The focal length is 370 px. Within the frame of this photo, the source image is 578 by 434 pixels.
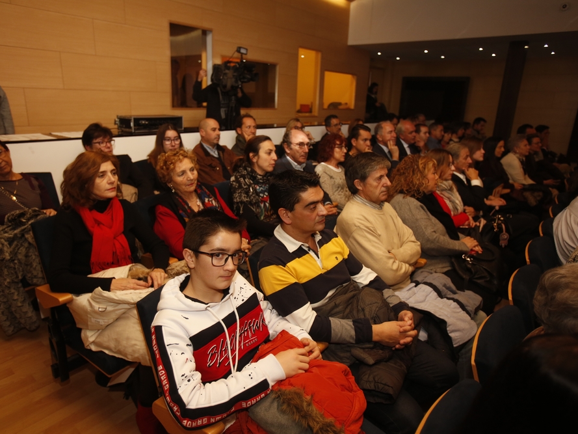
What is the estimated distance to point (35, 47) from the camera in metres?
4.10

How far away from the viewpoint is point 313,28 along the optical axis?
7.83 metres

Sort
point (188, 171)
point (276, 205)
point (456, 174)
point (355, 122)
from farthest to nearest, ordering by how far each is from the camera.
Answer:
point (355, 122) > point (456, 174) > point (188, 171) > point (276, 205)

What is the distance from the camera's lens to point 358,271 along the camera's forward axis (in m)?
1.93

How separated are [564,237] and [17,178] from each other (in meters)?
3.90

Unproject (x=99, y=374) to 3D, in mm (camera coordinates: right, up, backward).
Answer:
(-1001, -829, -1917)

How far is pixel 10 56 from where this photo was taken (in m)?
3.95

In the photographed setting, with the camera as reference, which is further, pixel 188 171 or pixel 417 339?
pixel 188 171

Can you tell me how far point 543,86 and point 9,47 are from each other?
11629 mm

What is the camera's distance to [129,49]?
4.96 metres

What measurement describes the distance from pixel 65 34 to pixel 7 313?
3.46 m

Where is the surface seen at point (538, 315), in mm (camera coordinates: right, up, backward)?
(904, -359, -1370)

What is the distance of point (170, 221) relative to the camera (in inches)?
94.3

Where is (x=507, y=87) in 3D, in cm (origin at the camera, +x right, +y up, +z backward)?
(422, 251, -728)

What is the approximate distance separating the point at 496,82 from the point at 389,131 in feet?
26.3

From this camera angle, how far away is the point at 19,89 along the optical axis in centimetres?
407

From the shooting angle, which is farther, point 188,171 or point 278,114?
point 278,114

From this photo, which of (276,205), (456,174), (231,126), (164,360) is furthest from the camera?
(231,126)

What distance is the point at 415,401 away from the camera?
162 cm

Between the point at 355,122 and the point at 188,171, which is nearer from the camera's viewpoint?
the point at 188,171

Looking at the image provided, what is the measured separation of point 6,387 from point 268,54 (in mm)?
6514

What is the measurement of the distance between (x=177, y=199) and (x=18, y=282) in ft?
4.04

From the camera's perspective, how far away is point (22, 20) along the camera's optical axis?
3.97m
